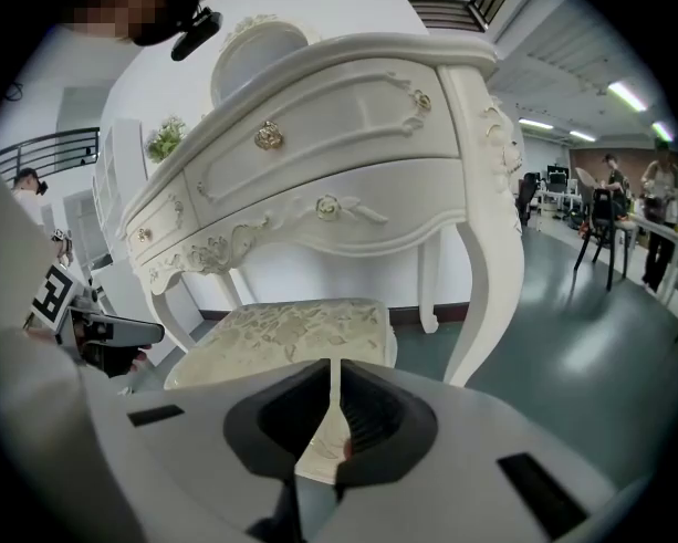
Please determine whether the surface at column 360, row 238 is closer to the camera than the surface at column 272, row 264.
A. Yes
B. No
A. Yes
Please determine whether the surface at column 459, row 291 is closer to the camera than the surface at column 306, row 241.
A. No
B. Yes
A. No
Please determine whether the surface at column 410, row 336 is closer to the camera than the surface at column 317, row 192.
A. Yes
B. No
B. No
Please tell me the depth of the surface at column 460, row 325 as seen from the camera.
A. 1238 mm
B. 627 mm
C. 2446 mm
B. 627 mm
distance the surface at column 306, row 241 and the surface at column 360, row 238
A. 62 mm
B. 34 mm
A. 62 mm
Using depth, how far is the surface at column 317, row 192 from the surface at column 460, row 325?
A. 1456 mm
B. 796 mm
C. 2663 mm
B. 796 mm
